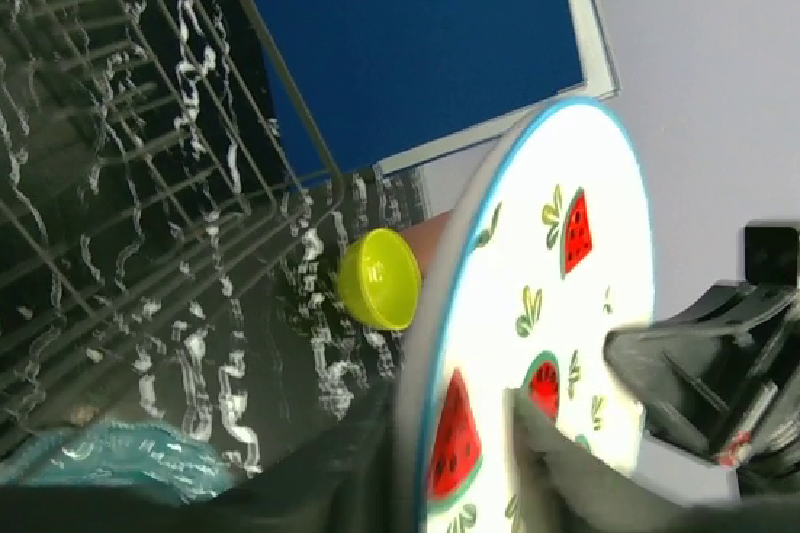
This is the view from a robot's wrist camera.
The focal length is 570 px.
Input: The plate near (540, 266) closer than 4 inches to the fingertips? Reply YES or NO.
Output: YES
